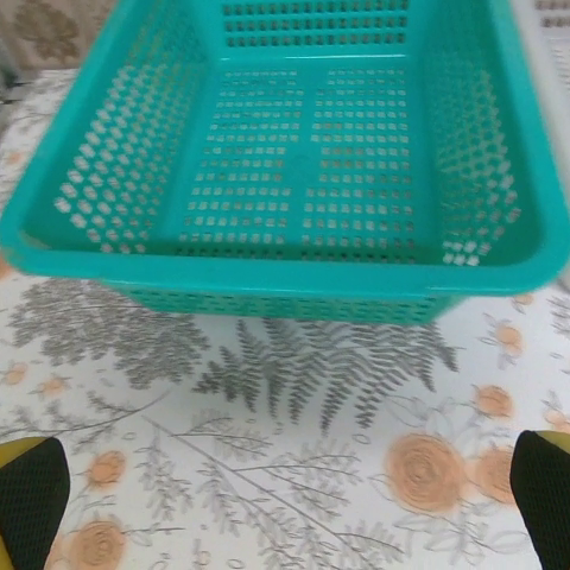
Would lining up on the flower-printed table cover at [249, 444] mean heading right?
Nope.
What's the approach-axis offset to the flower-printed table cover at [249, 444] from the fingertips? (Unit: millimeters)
125 mm.
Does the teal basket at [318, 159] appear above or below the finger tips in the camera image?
Above.
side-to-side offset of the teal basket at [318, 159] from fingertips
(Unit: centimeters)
Right 2.6 cm.
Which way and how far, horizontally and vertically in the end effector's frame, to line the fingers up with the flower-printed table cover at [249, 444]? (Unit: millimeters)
Left 20 mm, down 122 mm.
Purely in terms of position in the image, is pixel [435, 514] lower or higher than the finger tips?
Lower.
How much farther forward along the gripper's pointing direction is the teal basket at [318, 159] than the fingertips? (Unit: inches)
12.1 in.
